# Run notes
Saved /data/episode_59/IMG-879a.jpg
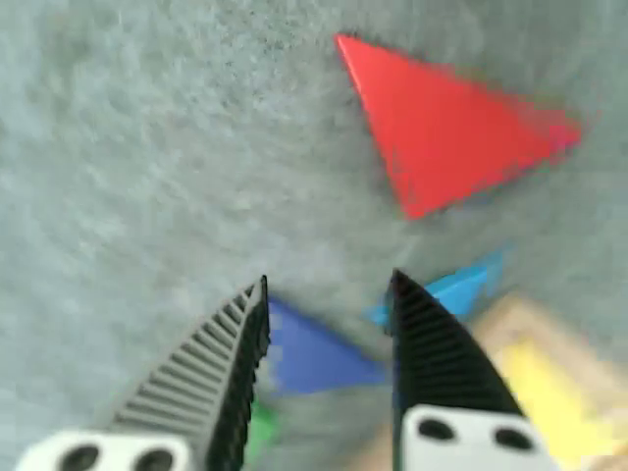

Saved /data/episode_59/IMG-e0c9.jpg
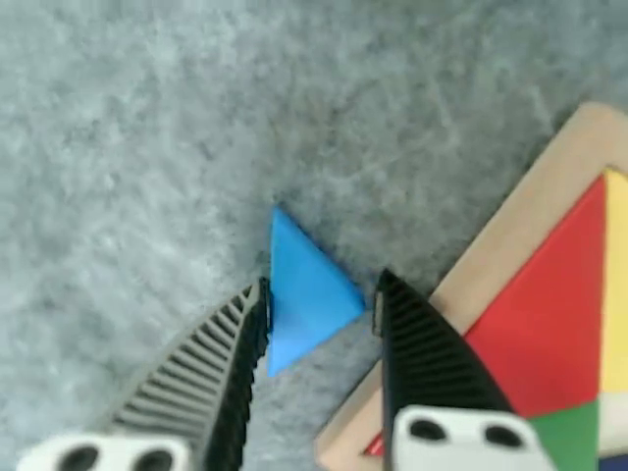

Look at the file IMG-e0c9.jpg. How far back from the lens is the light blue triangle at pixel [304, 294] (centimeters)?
11.2

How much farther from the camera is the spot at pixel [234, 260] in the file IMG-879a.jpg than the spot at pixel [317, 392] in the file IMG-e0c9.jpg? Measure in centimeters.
3.9

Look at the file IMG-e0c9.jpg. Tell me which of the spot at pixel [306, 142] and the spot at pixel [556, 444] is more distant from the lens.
spot at pixel [556, 444]

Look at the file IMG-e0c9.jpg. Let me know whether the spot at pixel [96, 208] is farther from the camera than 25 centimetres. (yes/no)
no

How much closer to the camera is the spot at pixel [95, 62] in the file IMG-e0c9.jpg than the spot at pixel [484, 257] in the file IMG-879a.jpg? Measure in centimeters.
8.9

